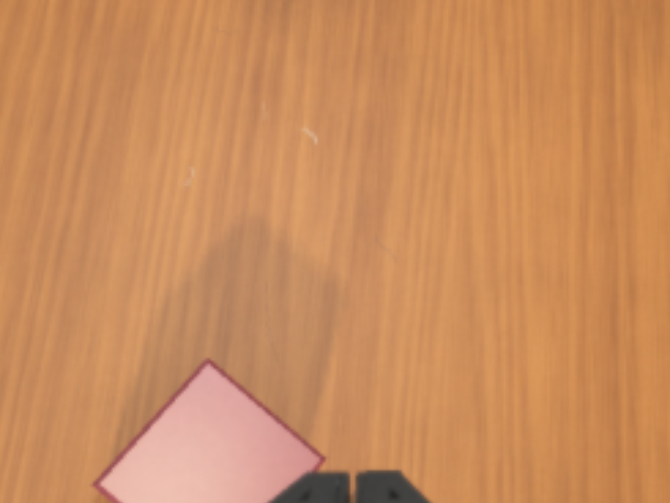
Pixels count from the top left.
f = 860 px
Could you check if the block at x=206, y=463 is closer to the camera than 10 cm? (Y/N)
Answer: N
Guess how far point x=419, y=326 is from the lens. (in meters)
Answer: Somewhere near 0.276 m.
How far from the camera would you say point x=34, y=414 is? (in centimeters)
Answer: That's 24.7 cm.
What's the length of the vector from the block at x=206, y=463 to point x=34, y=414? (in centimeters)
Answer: I'd say 6.2 cm.
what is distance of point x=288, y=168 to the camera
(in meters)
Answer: Its depth is about 0.283 m.
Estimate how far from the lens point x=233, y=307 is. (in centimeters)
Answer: 26.6 cm from the camera.
